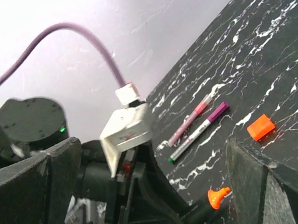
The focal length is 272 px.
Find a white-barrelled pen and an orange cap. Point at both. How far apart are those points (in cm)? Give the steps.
White-barrelled pen: at (200, 132), depth ≈ 46.3 cm
Orange cap: at (261, 127), depth ≈ 35.4 cm
Gap in the image plane ≈ 6.8 cm
Depth gap = 46.3 - 35.4 = 10.9 cm
Total distance = √(gap in the image plane² + depth gap²) = √(6.8² + 10.9²) = 12.8 cm
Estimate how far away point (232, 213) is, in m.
0.32
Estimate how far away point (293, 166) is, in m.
0.30
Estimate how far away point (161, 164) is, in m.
0.50
